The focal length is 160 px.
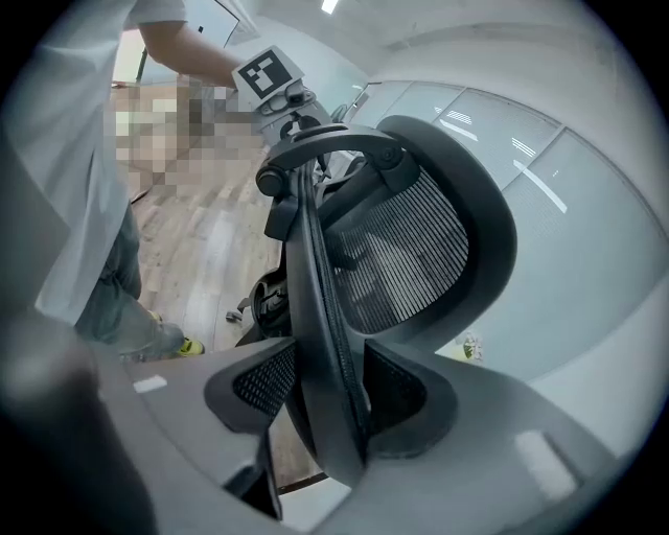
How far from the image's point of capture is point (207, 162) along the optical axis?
5.385ft

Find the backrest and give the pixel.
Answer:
(315,272)

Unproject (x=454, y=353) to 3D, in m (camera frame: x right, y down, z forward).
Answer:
(0.759, 0.556, 0.770)

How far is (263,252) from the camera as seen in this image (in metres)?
1.46

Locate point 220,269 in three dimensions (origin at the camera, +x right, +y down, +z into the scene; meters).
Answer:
(-0.919, 0.034, 1.135)

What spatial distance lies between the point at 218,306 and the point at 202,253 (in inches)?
19.47

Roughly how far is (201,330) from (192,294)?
0.910 ft

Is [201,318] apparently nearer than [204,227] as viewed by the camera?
Yes

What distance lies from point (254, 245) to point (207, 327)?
85.3 cm

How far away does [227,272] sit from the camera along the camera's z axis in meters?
1.16

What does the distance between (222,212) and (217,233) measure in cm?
30.4

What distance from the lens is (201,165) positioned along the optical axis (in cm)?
155.2

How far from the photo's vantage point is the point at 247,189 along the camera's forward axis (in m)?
1.82

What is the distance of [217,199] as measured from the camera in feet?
4.84

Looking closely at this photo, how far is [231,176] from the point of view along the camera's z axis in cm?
178.7

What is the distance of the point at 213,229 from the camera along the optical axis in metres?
1.28

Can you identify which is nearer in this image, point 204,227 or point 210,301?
point 210,301
